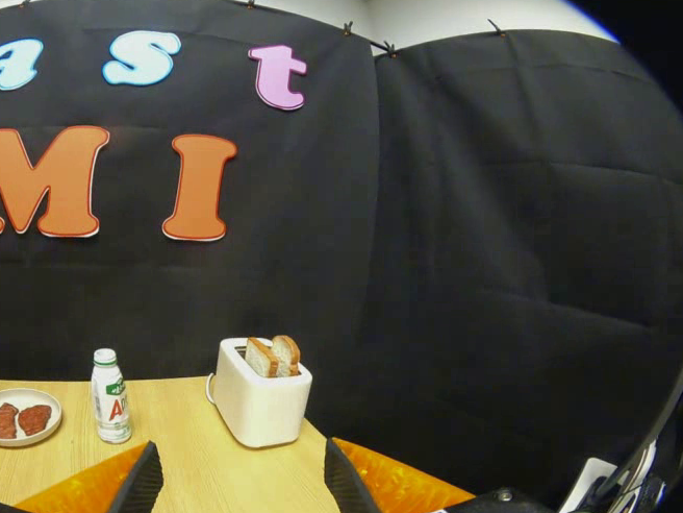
- depth margin the surface at x=187, y=348 over the bottle at x=109, y=410 (centimetres): 39
- nearer item, the white toaster at x=259, y=396 vs the wooden table at x=234, y=502: wooden table
- Euclidean distance the white toaster at x=259, y=396 to the bottle at x=109, y=410 (centimetres): 26
- depth of the surface at x=152, y=159 (centimetres): 66
- the surface at x=60, y=153 z distance from camera (centimetres): 53
- the surface at x=453, y=255 observed depth (centimetres): 85
- the surface at x=406, y=348 distance to camera (centimetres): 89
